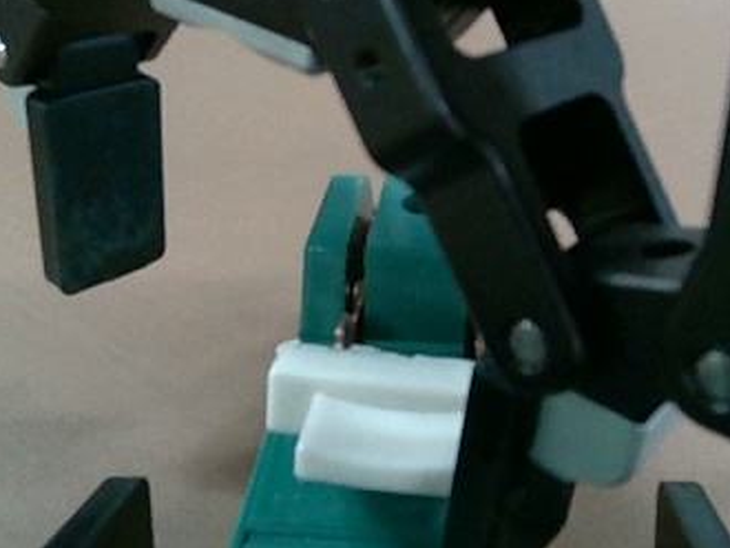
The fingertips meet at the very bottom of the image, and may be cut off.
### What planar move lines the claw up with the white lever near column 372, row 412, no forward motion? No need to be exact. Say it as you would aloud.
zero centimetres left and four centimetres up

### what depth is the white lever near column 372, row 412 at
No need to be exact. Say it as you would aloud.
twelve centimetres

